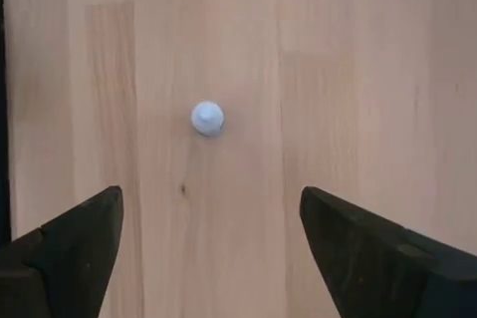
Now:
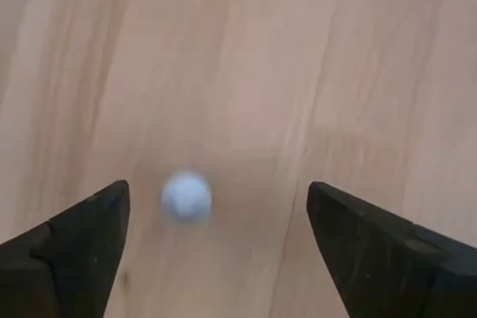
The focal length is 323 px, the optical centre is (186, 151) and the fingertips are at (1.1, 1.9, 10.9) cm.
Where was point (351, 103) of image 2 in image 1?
[303, 26]
